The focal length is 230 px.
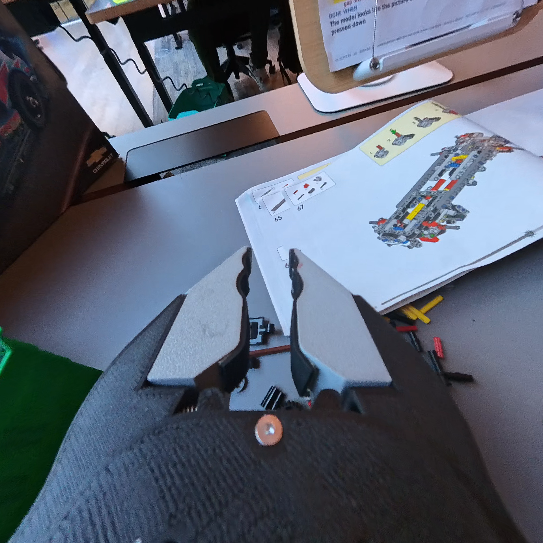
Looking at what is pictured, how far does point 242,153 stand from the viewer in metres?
0.353

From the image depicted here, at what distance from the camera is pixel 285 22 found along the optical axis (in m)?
1.496

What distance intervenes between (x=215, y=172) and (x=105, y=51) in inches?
64.25

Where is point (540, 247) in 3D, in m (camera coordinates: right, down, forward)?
(0.241, -0.022, 0.204)

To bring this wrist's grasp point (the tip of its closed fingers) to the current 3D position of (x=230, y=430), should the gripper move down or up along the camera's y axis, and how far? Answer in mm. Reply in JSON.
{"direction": "down", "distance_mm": 50}

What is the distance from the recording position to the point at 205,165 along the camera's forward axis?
0.352 metres

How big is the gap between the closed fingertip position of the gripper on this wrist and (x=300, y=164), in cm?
21.0

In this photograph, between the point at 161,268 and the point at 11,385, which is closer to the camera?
the point at 11,385

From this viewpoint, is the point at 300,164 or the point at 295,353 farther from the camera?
the point at 300,164

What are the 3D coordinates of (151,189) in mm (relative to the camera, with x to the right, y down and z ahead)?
(-177, -121, 336)

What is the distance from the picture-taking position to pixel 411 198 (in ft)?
0.749

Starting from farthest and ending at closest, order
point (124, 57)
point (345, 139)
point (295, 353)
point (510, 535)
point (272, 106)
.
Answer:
point (124, 57), point (272, 106), point (345, 139), point (295, 353), point (510, 535)

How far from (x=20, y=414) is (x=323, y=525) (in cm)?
17.7

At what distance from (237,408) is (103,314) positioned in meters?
0.172

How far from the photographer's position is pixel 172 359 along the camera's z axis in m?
0.069

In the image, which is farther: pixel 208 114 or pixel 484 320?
pixel 208 114

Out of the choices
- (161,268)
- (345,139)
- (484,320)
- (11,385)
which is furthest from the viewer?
(345,139)

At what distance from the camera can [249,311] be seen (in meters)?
0.216

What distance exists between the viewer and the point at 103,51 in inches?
49.00

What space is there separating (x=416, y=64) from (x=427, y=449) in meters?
0.409

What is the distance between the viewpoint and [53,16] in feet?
3.396

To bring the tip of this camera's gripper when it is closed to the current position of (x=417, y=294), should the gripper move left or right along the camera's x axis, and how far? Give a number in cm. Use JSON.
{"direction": "right", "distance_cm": 12.1}

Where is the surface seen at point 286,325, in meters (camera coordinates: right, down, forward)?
(0.014, 0.048, 0.203)

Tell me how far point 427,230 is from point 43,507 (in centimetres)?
26.2

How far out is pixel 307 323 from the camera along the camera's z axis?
81mm

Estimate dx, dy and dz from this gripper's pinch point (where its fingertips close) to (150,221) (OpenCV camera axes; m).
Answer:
(-0.160, -0.052, 0.149)

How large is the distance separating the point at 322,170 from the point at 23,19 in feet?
5.515
